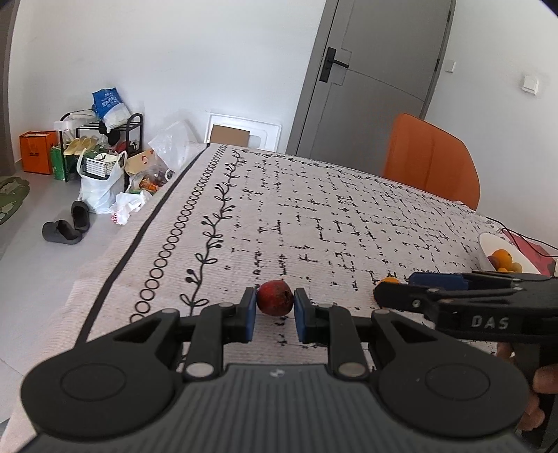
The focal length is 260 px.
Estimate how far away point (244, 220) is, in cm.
26.3
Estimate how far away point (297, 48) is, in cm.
127.1
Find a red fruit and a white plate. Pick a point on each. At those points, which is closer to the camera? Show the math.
Red fruit: pixel (276, 301), depth ≈ 14.5 cm
White plate: pixel (491, 243), depth ≈ 31.5 cm
Compare the depths: 14.5 < 31.5
Closer: red fruit
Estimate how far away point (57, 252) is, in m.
0.997
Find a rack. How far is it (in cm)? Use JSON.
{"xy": [132, 124], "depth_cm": 137.3}
